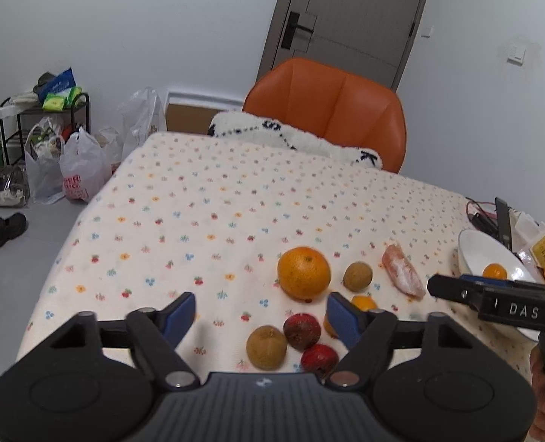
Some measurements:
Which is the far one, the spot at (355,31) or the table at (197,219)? spot at (355,31)
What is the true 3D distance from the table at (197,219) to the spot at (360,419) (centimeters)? 24
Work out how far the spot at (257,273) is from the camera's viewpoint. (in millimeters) 232
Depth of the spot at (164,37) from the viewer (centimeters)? 122
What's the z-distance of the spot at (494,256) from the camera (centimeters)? 34
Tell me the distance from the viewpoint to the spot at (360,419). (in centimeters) 4
